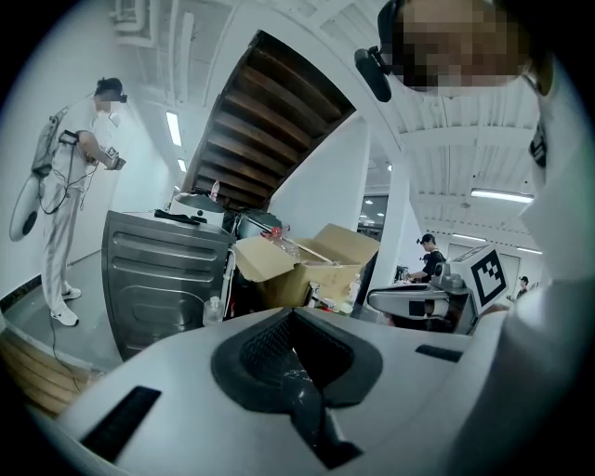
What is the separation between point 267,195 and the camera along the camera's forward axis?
8.121ft

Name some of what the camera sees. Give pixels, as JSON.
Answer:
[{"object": "grey ribbed appliance", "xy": [158, 270]}]

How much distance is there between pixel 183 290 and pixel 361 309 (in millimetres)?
1034

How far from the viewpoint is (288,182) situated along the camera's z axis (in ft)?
7.346

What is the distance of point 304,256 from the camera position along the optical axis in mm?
1051

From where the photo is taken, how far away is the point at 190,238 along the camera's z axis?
1.514 ft

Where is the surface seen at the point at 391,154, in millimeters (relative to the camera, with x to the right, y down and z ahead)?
(1389, -1204, 1648)

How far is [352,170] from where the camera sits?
135.6 cm

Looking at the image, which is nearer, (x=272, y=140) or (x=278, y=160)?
(x=272, y=140)

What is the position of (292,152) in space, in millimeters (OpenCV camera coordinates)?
(-66, -1198, 1822)

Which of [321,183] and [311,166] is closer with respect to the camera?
[321,183]

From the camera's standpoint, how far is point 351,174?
136.0 centimetres

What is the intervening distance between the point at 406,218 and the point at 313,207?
139.1 centimetres

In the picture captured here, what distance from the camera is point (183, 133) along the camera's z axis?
7.154ft

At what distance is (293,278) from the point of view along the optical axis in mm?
677

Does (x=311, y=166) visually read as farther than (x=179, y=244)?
Yes

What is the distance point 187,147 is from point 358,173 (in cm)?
422.9

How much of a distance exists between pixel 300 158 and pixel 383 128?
3.817 ft
